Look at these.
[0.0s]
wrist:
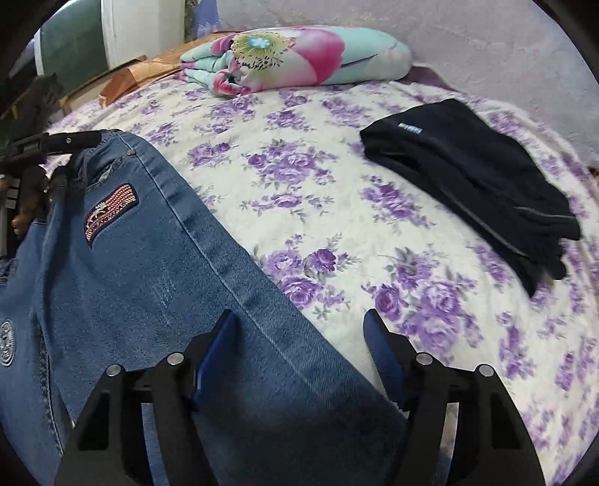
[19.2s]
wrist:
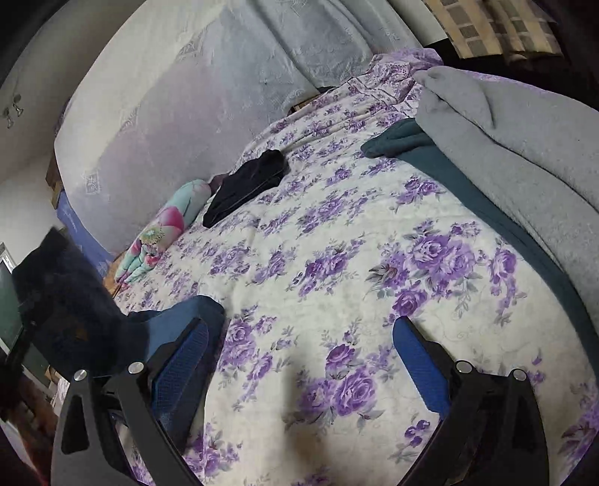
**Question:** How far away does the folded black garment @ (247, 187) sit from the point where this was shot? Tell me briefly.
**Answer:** Roughly 54.0 centimetres.

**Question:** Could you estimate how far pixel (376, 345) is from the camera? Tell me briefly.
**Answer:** 10.8 centimetres, roughly.

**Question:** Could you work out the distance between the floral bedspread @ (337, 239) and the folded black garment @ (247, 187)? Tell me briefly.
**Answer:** Roughly 40.3 centimetres in a straight line.

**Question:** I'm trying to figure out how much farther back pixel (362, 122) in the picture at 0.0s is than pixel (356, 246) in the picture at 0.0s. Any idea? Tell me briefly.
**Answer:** I'd say 10.9 centimetres.

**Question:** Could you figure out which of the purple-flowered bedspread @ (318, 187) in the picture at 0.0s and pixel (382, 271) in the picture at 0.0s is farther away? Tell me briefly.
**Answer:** It would be the purple-flowered bedspread @ (318, 187) in the picture at 0.0s.

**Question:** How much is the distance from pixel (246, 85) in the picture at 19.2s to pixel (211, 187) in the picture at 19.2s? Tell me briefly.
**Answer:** 46.9 centimetres

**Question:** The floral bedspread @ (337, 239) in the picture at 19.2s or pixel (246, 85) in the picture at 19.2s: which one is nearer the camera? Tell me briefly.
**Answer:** Closer: the floral bedspread @ (337, 239) in the picture at 19.2s

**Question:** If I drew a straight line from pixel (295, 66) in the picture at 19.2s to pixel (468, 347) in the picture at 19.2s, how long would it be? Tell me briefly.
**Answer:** It comes to 82.5 centimetres.

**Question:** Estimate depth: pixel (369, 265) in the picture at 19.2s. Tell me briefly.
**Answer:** Approximately 15.5 centimetres.

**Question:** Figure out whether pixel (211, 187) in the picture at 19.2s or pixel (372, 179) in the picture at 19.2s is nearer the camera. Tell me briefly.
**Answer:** Pixel (372, 179) in the picture at 19.2s is nearer the lens.

